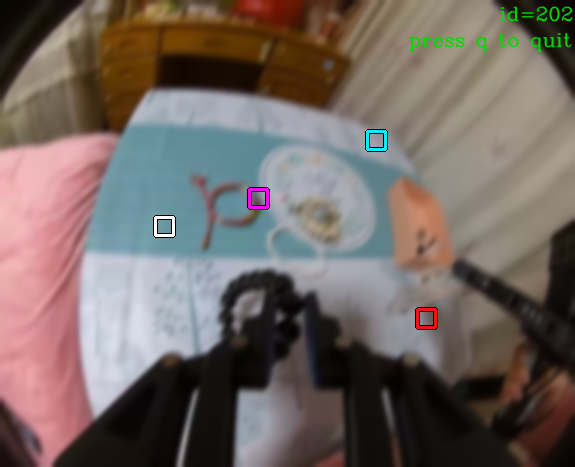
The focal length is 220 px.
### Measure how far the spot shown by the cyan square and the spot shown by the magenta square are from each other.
15.7 inches

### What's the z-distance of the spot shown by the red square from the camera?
12.4 inches

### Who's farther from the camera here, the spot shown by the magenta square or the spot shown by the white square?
the spot shown by the magenta square

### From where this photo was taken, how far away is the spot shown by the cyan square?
19.6 inches

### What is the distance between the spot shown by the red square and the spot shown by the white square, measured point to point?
16.7 inches

